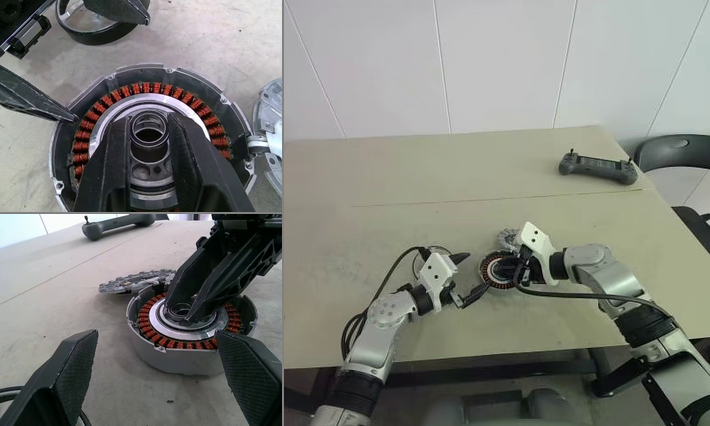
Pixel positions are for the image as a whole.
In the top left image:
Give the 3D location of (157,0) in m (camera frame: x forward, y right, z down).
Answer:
(0.203, 0.016, -0.105)

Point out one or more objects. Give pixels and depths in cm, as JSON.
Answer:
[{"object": "motor housing", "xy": [143, 144], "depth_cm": 9.6}]

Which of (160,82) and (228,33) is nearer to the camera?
(160,82)

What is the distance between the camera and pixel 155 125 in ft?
0.355

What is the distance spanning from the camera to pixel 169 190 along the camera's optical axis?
0.088 metres

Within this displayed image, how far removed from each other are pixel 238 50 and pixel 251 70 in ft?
0.070

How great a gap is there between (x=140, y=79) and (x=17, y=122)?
93 millimetres

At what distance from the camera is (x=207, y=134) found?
106mm

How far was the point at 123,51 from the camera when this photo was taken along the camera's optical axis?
17.2cm

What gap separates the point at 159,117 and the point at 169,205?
0.042 m

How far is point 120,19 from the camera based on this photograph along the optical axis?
137mm

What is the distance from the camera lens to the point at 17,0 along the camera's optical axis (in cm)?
12.3

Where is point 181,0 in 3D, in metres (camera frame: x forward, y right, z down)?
(0.202, 0.040, -0.104)

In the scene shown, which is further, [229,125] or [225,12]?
[225,12]

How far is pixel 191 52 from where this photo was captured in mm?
167

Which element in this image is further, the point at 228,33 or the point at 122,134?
the point at 228,33

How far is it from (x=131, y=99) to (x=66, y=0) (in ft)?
0.421

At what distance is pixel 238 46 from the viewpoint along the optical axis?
6.63 inches
